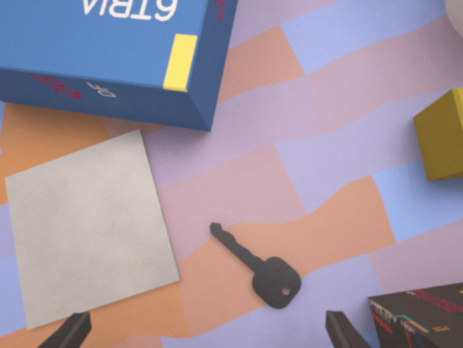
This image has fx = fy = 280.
Q: Give the distance from the end effector fingertips to the key. Reply in plain English.
A: The gap is 1.6 inches.
Q: Which way should I jog the tool to line it up with the box at (117, 57), left or right? Reply in plain English.
A: My answer: left.
Q: Compared with the jaws, is the tile at (89, 230) on the left or the right? Reply in plain English.
A: Left, I think.
Q: The spot at (27, 90) is the target. How far do I shift sideways and vertically to align? Reply in plain English.
A: The offset is 3.7 inches left and 3.1 inches up.
Q: I need the distance from the fingertips to the spot at (405, 195). Reply in plain English.
A: Around 4.1 inches to the spot at (405, 195).
Q: Camera frame question: should the TCP go up or down to point at the box at (117, 57)? Reply in plain English.
A: Go up to aim at the box at (117, 57).
Q: Depth to the spot at (27, 90), please. Reply in plain English.
A: About 5.5 inches.
Q: In the direction the fingers point, how far is the box at (117, 57) ahead of the jaws? Reply in plain English.
A: Around 1.3 inches to go.
